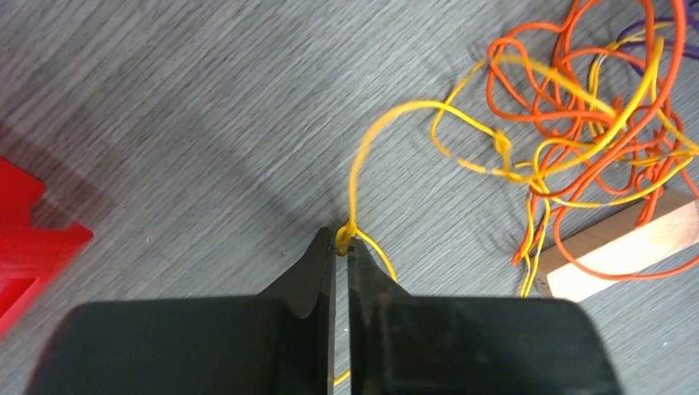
How far away from the viewer does the point at (219, 78) sit? A rough figure will do.
0.13 meters.
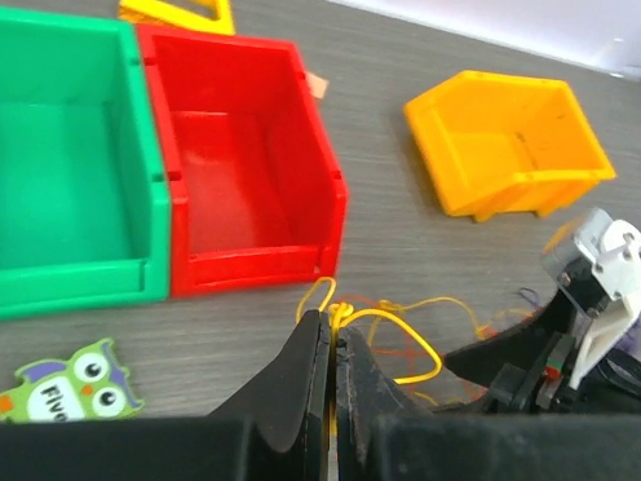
How far away from the viewer does the point at (628, 29) sit? A rough figure will do.
0.77 meters.
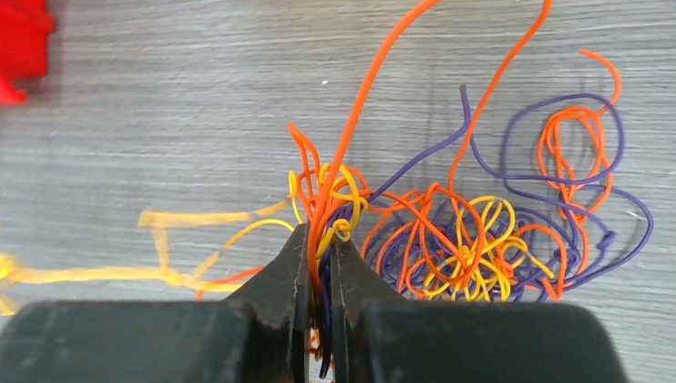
How far away from the viewer does the point at (394, 112) sit? A rough figure will do.
0.21 meters.
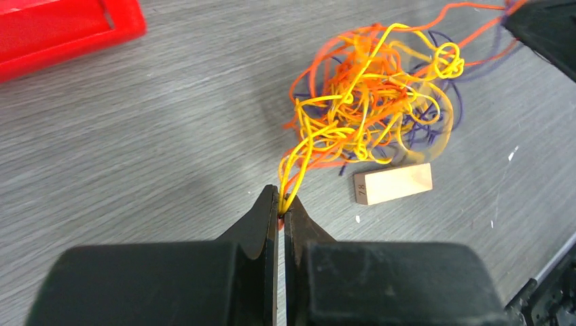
How far away from the viewer does the point at (299, 192) sit? A rough figure will do.
0.22 meters.
